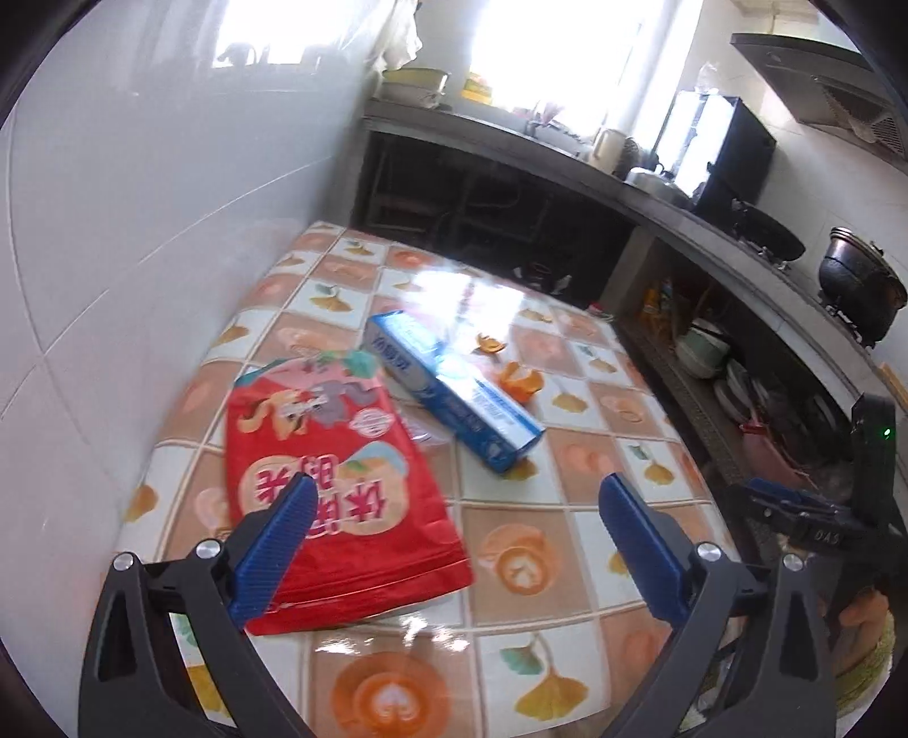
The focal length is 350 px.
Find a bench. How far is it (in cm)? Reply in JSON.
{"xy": [511, 567], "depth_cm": 22.2}
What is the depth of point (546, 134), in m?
1.25
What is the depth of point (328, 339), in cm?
34.6
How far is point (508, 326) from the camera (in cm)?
49.4
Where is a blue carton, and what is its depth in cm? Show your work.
Position in the image: (454, 391)
Opposite edges: (426, 410), (470, 362)
Apparent size = √((470 - 426)² + (410 - 362)²) = 65 px
True size ≈ 6.0 cm
Depth = focal length × true size / apparent size = 350 × 6.0 / 65 = 32.3 cm
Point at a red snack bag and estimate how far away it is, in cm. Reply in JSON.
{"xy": [335, 483], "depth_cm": 19.9}
